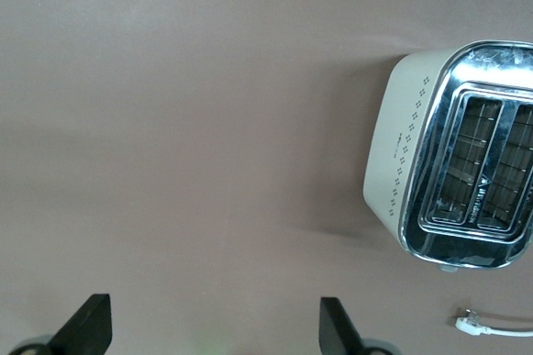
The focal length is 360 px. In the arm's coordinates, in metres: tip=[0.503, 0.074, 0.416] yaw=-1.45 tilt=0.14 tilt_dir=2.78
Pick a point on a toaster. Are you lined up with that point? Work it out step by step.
Toaster: at (448, 178)
Going straight down, the gripper lands at: (249, 150)
Offset right in the image ≈ 0.241 m
Offset up in the image ≈ -0.008 m
Image right, in the arm's axes = (cos(yaw), sin(yaw)) = (cos(-1.45), sin(-1.45)) = (0.121, -0.993)
Image up, in the arm's axes = (-sin(yaw), cos(yaw)) = (0.993, 0.121)
Move = offset right · image right + offset up · image up = 0.241 · (0.121, -0.993) + (-0.008) · (0.993, 0.121) = (0.021, -0.240) m
Target = tip + move = (0.503, 0.074) + (0.021, -0.240) = (0.524, -0.166) m
Length of the move = √(0.021² + (-0.240)²) = 0.241 m
Lined up (within 0.02 m)? 0.241 ≥ 0.02, so no
